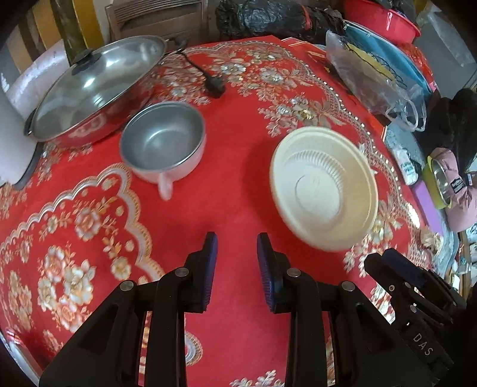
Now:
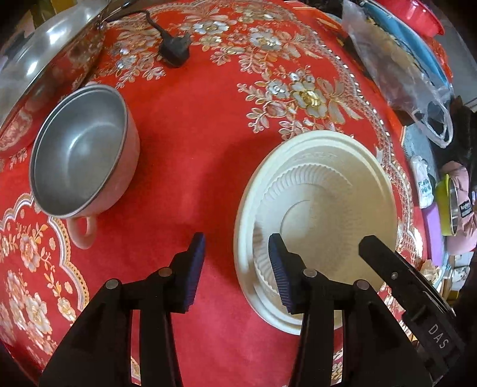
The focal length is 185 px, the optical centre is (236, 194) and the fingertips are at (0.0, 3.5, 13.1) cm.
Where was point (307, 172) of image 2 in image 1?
[308, 156]
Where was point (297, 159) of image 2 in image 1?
[299, 146]
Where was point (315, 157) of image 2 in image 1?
[311, 145]
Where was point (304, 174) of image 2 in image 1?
[306, 157]
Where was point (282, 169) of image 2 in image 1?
[289, 153]
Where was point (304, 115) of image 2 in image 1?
[302, 125]
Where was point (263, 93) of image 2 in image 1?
[275, 113]
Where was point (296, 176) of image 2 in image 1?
[300, 159]
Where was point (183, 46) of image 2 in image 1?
[221, 83]
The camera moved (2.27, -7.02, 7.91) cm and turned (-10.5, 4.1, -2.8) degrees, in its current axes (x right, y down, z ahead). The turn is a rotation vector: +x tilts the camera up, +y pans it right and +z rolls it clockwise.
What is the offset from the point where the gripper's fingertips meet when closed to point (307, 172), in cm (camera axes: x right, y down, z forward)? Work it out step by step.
Same point in image 1: (308, 156)
Lens distortion: too large to triangulate
Depth by eye ≈ 14.6 cm
Right of the camera ≈ 6.0 cm
Down from the camera ≈ -1.9 cm
Offset = (right, down, depth) - fingertips = (6.0, -1.9, 14.6) - (0.0, 3.5, 13.1) = (6.0, -5.4, 1.5) cm
Between the fingers? no
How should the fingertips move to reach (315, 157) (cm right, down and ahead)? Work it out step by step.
Same point in image 1: (311, 145)
Lens distortion: too large to triangulate
Depth by eye ≈ 13.0 cm
Right of the camera ≈ 6.1 cm
Down from the camera ≈ -2.9 cm
Offset = (right, down, depth) - fingertips = (6.1, -2.9, 13.0) - (0.0, 3.5, 13.1) = (6.1, -6.4, -0.1) cm
Between the fingers? no
